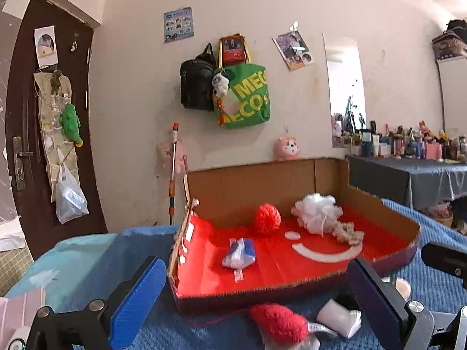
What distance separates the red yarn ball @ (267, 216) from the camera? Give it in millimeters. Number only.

409

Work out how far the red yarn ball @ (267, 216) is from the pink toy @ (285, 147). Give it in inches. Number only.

38.8

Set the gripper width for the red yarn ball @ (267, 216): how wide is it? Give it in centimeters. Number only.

5.0

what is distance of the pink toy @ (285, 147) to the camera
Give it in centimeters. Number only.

132.2

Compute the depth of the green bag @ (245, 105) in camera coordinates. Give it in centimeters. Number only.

116.5

